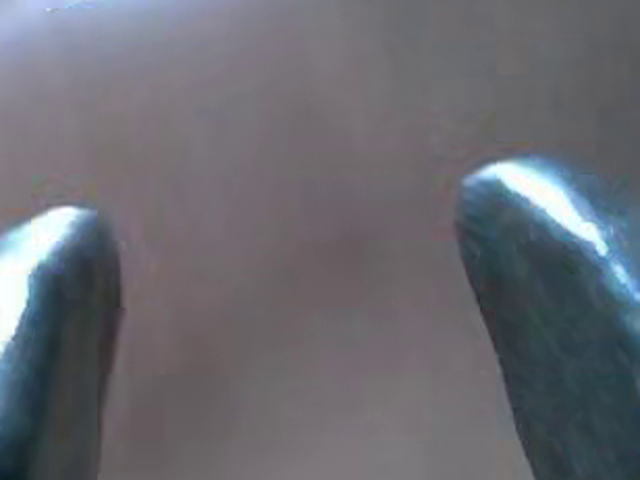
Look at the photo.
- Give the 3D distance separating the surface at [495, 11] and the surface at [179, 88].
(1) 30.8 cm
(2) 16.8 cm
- 2
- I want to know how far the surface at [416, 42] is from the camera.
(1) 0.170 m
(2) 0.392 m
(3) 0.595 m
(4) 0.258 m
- 2
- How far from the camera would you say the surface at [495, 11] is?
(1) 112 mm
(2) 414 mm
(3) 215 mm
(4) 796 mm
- 2
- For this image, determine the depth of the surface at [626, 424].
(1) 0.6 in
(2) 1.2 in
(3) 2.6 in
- 3
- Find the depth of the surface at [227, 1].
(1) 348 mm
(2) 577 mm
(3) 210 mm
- 1
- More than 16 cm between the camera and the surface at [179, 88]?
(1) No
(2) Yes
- 2
